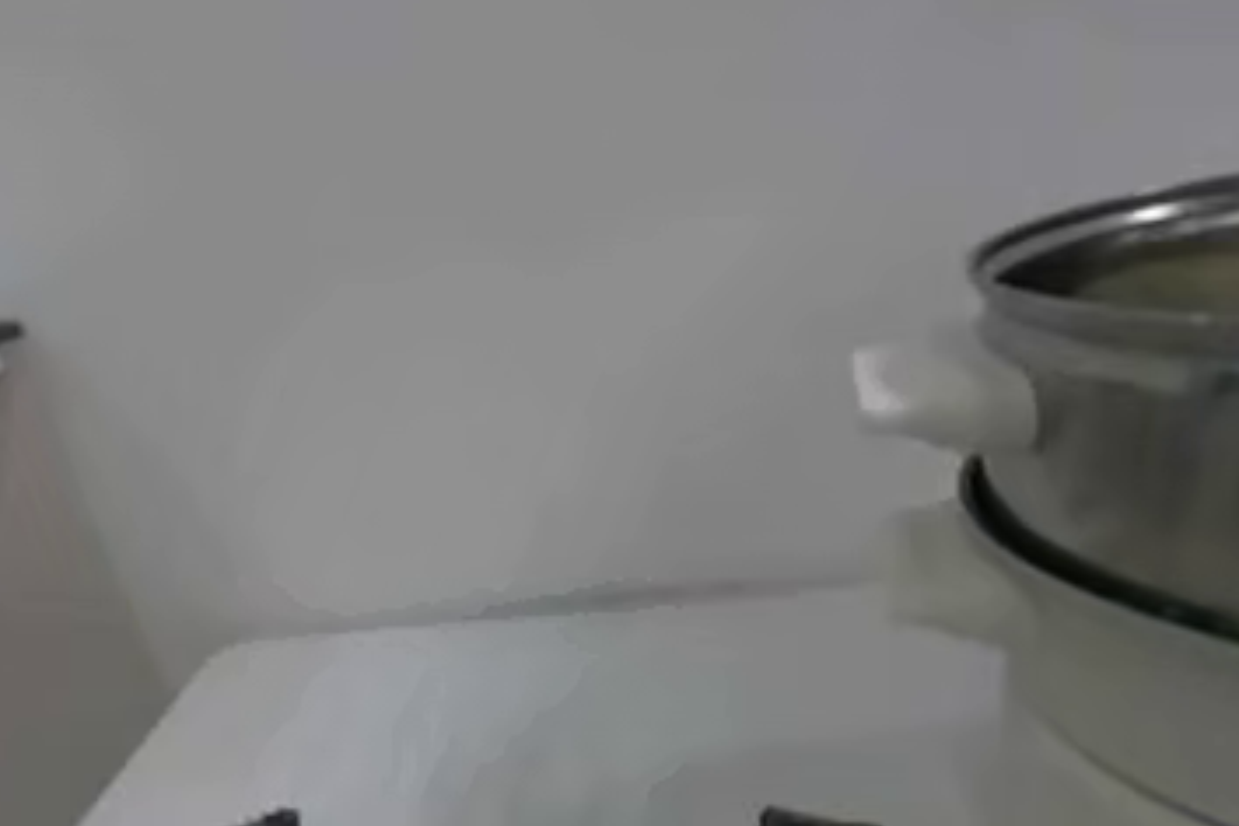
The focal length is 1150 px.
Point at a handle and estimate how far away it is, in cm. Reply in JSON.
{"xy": [939, 393], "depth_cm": 31.7}
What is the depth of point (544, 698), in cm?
60.2
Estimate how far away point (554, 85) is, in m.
0.60
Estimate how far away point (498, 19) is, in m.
0.60
